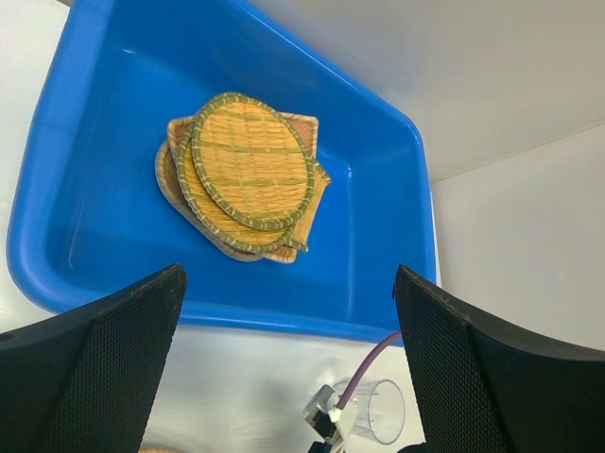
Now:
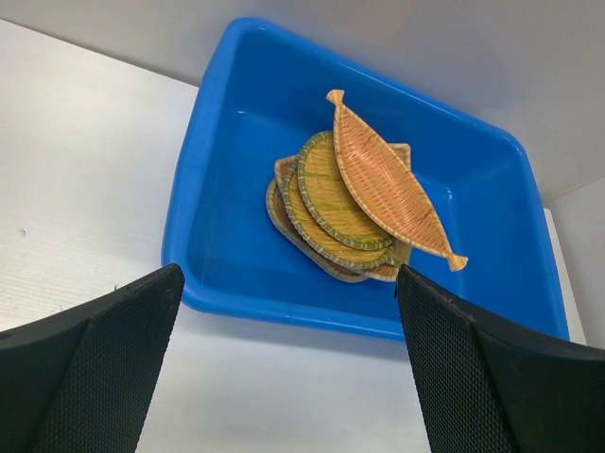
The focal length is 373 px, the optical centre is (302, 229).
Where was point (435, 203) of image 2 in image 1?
[334, 180]
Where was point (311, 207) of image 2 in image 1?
[206, 181]
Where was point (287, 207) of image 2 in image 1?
[181, 180]
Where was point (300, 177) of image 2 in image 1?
[194, 147]
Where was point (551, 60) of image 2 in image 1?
[457, 57]
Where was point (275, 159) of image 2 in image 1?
[169, 118]
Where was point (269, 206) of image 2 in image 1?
[159, 173]
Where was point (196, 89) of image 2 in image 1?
[65, 8]
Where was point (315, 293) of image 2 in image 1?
[206, 271]
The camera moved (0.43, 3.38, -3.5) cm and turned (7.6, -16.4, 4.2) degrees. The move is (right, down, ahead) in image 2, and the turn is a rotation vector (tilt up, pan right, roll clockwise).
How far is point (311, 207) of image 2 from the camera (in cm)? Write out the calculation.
In image 1: (206, 181)
Lens distortion: small
With the camera's turn undone = (206, 181) rotated by (-7.6, 16.4, -4.2) degrees = (314, 235)
Shift in y = 235 − 207 = 28 px
Pixels from centre = 235 − 229 = 6 px
Depth = (focal length × move down − pixels from centre × move ahead) / shift = (373 × 3.38 − 6 × (-3.5)) / 28 = (1260.74 − (-21)) / 28 = 1281.74 / 28 = 45.8 cm
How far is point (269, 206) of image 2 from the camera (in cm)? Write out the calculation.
In image 1: (159, 173)
Lens distortion: small
With the camera's turn undone = (159, 173) rotated by (-7.6, 16.4, -4.2) degrees = (271, 231)
Shift in y = 231 − 206 = 25 px
Pixels from centre = 231 − 229 = 2 px
Depth = (focal length × move down − pixels from centre × move ahead) / shift = (373 × 3.38 − 2 × (-3.5)) / 25 = (1260.74 − (-7)) / 25 = 1267.74 / 25 = 50.7 cm
